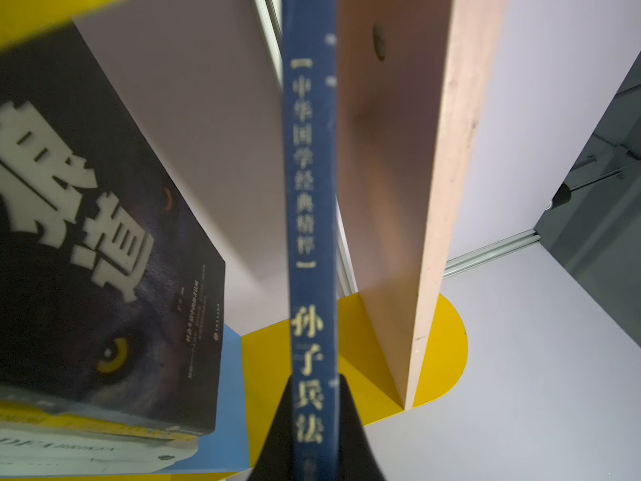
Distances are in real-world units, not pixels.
<question>dist the spot at pixel 555,48 to the spot at pixel 484,415?</question>
<answer>654 millimeters</answer>
<question>How much deeper does the spot at pixel 152,401 sit in the image than the spot at pixel 43,195?</question>
<answer>31 millimeters</answer>
<question>delta depth the spot at pixel 484,415 vs the spot at pixel 555,48?</question>
<answer>200 millimeters</answer>
<question>How far into the scene is the spot at pixel 22,277, counting from the camera?</question>
<answer>102 millimeters</answer>
<question>Checking: how far is the spot at pixel 209,269 from the spot at pixel 43,195?</question>
<answer>137 millimeters</answer>
<question>depth of the spot at pixel 209,269</question>
<answer>246 millimeters</answer>
